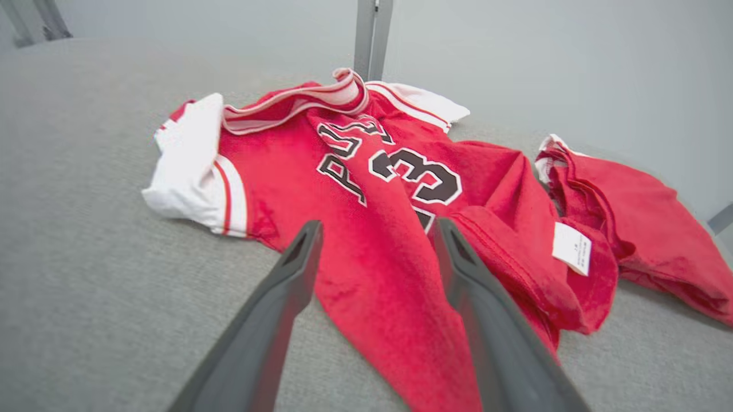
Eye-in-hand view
Prompt: Report the depth value at point [316, 233].
Response: about 10.1 cm

Prompt: Report the depth value at point [267, 195].
Response: about 22.5 cm

Prompt: Report the depth value at point [631, 383].
Response: about 16.6 cm

Prompt: Report the depth value at point [209, 41].
Response: about 75.7 cm

Prompt: Report the depth value at point [202, 126].
Response: about 22.2 cm

Prompt: Report the depth value at point [421, 313].
Response: about 16.9 cm

Prompt: How far apart, point to point, are point [316, 233] and point [362, 175]?
Response: about 11.5 cm

